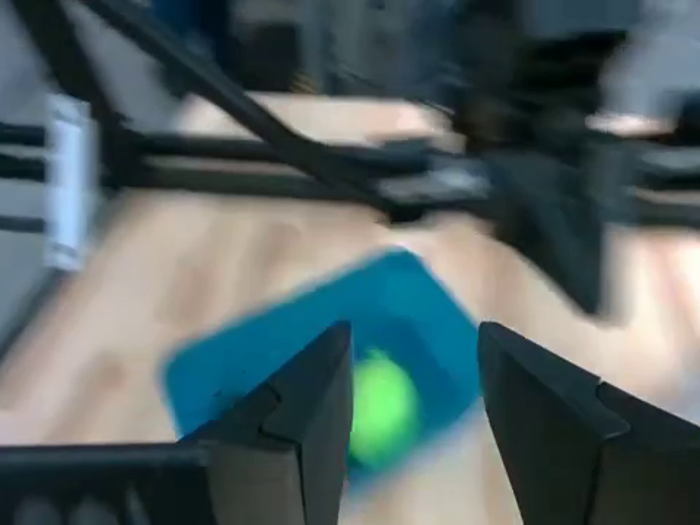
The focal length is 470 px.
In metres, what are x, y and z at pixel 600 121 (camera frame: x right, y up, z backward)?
(0.123, 0.069, -0.222)

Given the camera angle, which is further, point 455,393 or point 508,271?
point 508,271

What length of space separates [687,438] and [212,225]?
44.6cm

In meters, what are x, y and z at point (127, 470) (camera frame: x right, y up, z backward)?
(-0.016, -0.015, -0.036)

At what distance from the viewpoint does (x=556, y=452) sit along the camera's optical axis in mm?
70

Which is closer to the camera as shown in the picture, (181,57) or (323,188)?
(181,57)

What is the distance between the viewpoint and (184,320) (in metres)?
0.395

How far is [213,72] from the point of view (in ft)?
1.290

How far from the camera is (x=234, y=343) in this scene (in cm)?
32.2

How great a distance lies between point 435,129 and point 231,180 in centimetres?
23.4

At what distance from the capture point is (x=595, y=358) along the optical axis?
34.2cm

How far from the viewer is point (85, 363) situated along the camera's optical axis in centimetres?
37.5

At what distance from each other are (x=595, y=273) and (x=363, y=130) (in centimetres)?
39.0

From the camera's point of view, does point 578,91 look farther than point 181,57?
No

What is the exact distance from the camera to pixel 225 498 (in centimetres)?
3.6

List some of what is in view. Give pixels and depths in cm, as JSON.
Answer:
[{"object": "tupperware", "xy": [295, 330], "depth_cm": 34.5}]

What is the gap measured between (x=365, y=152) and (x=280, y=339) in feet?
0.742

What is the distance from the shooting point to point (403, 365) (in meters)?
0.353
